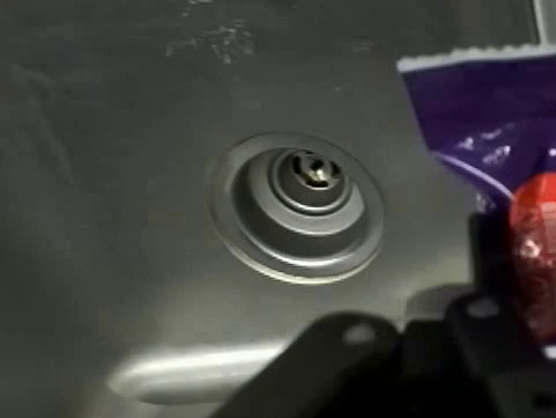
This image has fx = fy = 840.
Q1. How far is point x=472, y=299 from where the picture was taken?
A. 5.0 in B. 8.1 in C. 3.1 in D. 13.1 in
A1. A

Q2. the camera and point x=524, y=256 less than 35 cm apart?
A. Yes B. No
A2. A

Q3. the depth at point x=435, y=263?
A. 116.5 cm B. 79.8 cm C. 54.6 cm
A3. C

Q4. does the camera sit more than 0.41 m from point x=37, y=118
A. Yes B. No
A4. A

